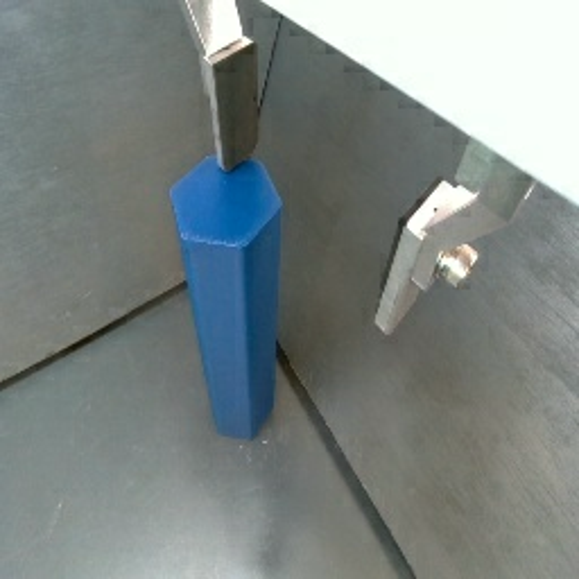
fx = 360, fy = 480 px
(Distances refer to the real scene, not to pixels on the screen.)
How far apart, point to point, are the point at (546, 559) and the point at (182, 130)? 0.329m
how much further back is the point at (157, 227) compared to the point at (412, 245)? 0.203m
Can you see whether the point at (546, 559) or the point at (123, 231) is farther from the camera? The point at (123, 231)
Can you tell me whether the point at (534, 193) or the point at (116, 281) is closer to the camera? The point at (534, 193)
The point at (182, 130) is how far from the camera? 0.307m
